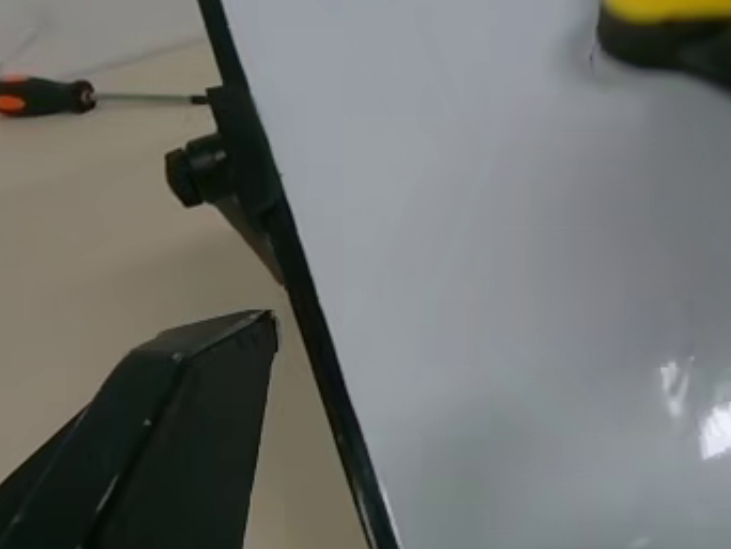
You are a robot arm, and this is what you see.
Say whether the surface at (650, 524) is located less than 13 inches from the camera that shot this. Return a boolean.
true
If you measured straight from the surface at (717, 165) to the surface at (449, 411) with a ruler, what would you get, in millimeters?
About 78 millimeters, straight-line.
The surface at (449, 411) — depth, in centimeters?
Maybe 15.9 centimeters.
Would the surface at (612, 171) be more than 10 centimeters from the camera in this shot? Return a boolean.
true
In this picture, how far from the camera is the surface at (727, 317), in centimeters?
It's 15.9 centimeters away.
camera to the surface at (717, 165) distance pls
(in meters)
It's 0.173 meters away.
